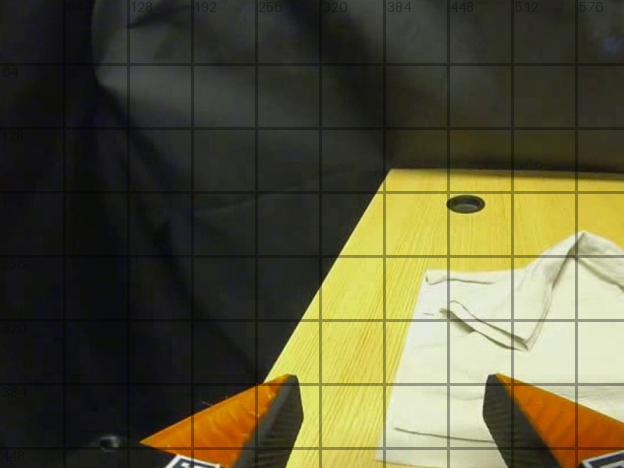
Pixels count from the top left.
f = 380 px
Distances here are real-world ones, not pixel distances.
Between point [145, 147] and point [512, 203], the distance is 0.568 m.
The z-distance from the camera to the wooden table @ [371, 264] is 0.380 m.
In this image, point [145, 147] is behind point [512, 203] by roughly 0.109 m.
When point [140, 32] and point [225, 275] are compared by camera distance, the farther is point [225, 275].
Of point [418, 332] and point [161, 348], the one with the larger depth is point [161, 348].
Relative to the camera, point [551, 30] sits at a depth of 0.338 m.
